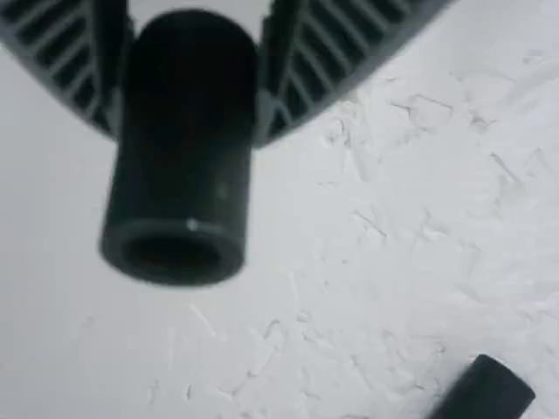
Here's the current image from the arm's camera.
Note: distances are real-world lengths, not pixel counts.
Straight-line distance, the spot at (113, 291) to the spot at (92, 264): 2 cm.
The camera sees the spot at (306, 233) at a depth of 24 cm.
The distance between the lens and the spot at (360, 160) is 23 cm.
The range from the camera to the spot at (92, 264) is 24 cm.
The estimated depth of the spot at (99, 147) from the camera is 24 cm.
